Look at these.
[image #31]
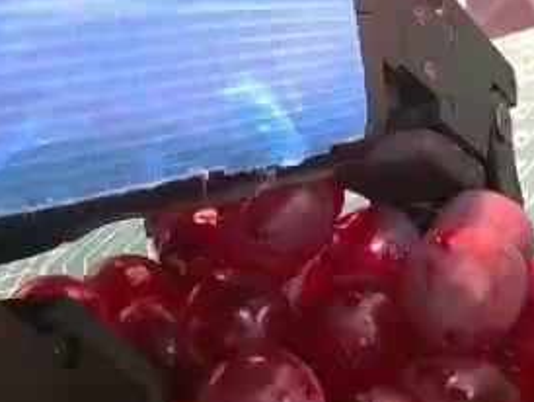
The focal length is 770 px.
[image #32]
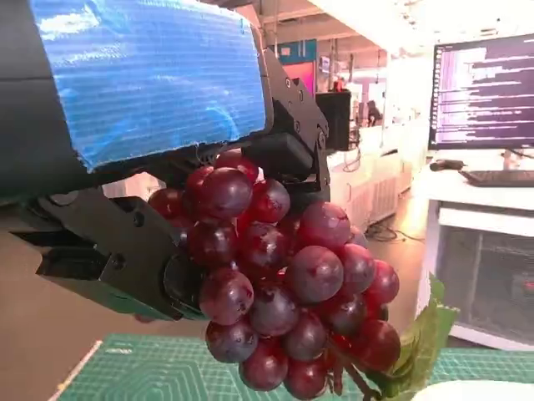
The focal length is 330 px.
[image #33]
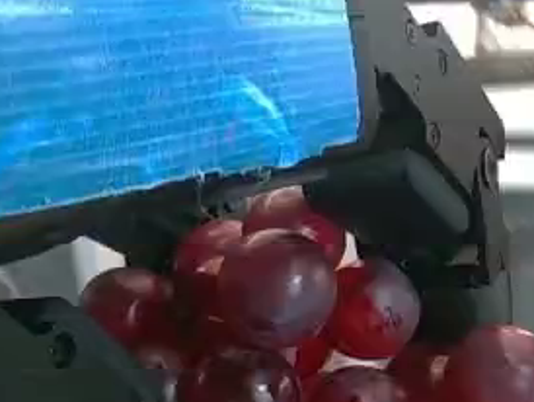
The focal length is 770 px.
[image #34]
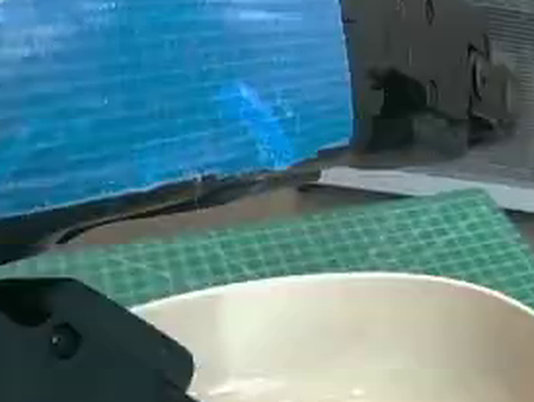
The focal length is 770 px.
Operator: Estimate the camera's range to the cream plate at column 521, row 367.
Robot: 12.4 inches
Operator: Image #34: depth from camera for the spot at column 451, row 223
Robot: 18.5 inches
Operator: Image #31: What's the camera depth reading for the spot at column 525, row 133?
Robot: 10.0 inches
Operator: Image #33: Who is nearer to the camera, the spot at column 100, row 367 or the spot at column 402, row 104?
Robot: The spot at column 100, row 367
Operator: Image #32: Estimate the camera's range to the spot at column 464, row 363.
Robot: 14.9 inches
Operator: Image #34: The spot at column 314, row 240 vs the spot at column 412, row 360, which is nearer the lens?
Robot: The spot at column 412, row 360
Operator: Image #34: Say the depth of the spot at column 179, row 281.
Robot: 16.3 inches
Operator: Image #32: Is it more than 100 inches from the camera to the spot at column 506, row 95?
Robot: No
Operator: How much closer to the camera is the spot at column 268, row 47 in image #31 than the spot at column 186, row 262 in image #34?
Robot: 14.1 inches
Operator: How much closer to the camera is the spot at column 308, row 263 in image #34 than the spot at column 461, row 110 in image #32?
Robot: 33.7 inches
